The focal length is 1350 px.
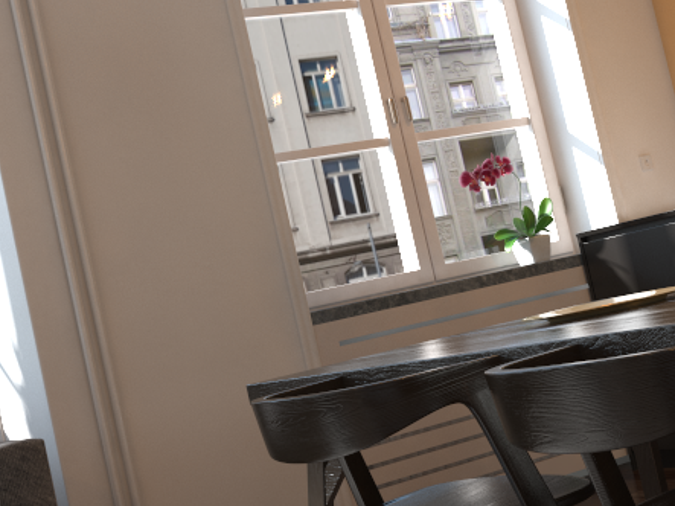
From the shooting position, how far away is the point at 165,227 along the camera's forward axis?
4.20 m

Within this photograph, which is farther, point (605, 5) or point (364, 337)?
point (605, 5)

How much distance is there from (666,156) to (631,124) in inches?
8.1

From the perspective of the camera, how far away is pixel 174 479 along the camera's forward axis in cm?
408

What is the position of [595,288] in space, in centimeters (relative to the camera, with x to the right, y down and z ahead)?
(94, 13, 504)

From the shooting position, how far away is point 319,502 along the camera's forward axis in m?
2.96

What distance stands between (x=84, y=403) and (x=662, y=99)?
273cm

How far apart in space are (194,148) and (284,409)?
6.80ft

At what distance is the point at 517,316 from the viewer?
192 inches

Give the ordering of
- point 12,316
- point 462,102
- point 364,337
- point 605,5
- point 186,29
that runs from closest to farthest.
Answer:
point 12,316 < point 186,29 < point 364,337 < point 605,5 < point 462,102

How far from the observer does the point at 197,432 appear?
4.15 m

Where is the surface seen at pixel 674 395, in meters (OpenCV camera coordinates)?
(0.41, 0.17, 1.68)

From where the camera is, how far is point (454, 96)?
2371 inches

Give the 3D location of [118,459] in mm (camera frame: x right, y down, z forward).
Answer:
(-656, 617, 3998)

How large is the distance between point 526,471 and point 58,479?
6.61 feet

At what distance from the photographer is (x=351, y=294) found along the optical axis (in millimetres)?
4809

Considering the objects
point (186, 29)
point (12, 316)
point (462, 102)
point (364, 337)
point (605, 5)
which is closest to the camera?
point (12, 316)

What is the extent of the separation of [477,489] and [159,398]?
1690mm

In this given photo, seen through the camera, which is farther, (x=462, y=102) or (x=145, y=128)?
(x=462, y=102)

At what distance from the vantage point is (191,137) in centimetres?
430

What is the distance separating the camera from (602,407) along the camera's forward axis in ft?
5.68

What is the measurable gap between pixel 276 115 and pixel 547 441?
168 ft
